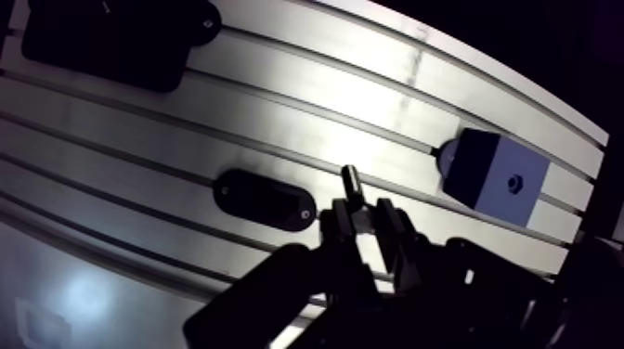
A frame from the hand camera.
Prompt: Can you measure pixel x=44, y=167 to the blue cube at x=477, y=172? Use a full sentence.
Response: A straight line from pixel x=44, y=167 to the blue cube at x=477, y=172 would be 461 mm long.

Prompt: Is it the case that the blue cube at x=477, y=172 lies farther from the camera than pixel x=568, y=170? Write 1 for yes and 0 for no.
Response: 0

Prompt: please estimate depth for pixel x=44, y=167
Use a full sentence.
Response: The camera sees pixel x=44, y=167 at a depth of 333 mm.

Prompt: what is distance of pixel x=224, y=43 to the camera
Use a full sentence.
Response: From the lens, pixel x=224, y=43 is about 319 mm away.

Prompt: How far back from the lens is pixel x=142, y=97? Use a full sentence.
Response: In camera coordinates, pixel x=142, y=97 has a depth of 326 mm.

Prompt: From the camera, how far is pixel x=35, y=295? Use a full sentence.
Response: Pixel x=35, y=295 has a depth from the camera of 351 mm.

